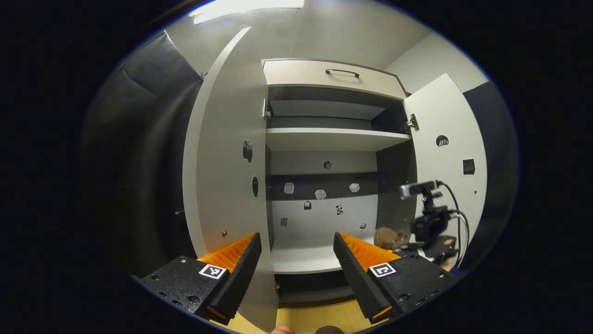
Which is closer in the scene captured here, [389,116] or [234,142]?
[234,142]

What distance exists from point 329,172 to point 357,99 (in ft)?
1.179

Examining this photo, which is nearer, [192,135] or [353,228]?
[192,135]

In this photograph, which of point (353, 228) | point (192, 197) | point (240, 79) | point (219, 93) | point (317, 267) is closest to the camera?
point (192, 197)

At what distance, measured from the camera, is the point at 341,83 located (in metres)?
0.369

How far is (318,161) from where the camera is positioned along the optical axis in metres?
0.630

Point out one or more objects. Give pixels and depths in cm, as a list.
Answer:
- white-and-grey shoe cabinet [333, 139]: 44.0 cm

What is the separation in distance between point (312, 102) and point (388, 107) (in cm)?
31.2

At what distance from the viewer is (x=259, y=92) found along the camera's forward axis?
0.863ft

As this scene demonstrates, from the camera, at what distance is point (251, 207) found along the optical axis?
20.2 centimetres

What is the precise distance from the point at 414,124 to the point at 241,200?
20.80 inches

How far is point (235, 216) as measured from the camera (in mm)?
144

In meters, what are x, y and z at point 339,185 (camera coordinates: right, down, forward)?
(0.188, 0.082, 0.626)

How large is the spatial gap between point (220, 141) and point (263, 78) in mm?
288

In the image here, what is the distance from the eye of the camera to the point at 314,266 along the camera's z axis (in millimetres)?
349

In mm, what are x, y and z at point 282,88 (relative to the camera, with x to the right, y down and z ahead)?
(-41, -271, 376)

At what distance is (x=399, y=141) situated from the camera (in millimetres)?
438

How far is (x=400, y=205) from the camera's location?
45.6 centimetres
